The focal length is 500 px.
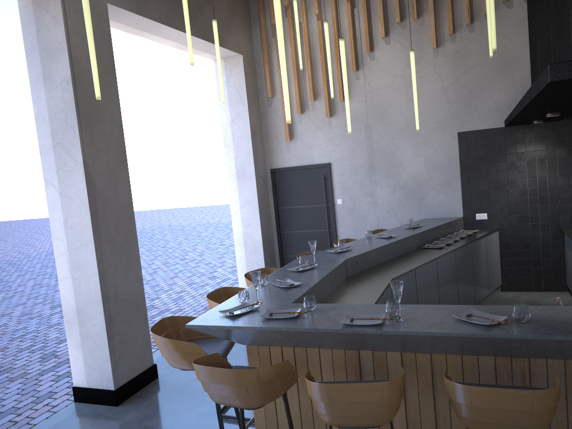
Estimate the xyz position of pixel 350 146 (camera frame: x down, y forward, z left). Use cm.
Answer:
(-104, 757, -99)

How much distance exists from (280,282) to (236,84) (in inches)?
175

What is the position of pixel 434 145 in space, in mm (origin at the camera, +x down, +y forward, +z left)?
(-992, 7122, -2132)

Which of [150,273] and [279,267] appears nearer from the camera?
[279,267]

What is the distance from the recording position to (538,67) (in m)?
5.24

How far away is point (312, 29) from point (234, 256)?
6.57 meters

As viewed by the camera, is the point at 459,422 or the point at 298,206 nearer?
the point at 459,422

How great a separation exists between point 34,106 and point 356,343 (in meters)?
3.63

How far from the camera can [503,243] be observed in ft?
22.8

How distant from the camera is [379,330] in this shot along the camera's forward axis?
274 centimetres

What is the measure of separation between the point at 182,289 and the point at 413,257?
5304 mm

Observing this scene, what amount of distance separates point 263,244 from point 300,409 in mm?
4720

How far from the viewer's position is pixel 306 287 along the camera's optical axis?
3.87 m

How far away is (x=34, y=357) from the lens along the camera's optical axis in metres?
6.38

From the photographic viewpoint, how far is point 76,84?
4.40 metres

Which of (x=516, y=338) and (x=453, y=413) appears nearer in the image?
(x=516, y=338)

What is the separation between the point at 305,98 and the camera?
305 inches

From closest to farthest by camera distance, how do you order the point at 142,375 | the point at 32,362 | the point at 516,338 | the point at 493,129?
1. the point at 516,338
2. the point at 142,375
3. the point at 32,362
4. the point at 493,129

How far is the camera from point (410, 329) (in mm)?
2715

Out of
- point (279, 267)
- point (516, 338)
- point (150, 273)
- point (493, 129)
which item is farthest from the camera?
point (150, 273)

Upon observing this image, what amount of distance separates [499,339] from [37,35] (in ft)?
14.6

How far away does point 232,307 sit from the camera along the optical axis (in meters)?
3.52

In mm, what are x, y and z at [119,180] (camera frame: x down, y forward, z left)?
(-336, 4851, 1633)
